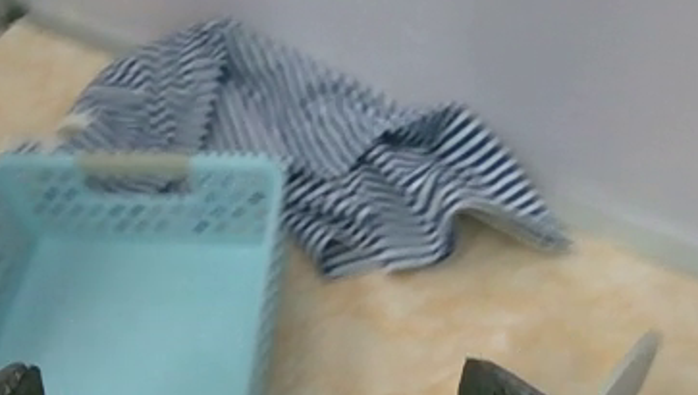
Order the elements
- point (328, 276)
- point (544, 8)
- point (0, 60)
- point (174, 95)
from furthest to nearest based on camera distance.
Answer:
point (0, 60) > point (174, 95) > point (328, 276) > point (544, 8)

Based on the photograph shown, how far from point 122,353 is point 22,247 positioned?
11.8cm

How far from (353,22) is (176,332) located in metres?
0.259

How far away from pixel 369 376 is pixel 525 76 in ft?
0.739

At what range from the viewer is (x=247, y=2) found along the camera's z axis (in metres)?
0.669

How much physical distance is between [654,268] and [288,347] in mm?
246

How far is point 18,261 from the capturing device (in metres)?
0.583

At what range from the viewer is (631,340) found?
531mm

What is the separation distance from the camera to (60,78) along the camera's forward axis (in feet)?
2.419

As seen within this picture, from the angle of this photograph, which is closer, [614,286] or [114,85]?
[614,286]

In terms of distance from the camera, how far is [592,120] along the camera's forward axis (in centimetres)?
57.1

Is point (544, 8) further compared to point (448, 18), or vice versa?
point (448, 18)

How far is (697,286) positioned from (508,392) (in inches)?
18.60

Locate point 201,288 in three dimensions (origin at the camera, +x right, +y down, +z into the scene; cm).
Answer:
(-10.4, 6.3, 57.3)

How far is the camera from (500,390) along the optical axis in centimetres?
12.9

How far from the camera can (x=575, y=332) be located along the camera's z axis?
1.762ft

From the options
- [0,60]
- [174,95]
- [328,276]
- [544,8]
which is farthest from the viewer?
[0,60]

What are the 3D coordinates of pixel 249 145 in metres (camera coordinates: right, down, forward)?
(-0.077, -0.039, 0.635)

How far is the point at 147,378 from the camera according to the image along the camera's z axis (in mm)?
529

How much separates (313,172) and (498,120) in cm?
13.8

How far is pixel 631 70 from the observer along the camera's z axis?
53.0 cm

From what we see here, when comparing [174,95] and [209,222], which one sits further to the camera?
[174,95]

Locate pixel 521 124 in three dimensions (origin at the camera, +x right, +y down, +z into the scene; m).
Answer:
(0.120, -0.050, 0.608)
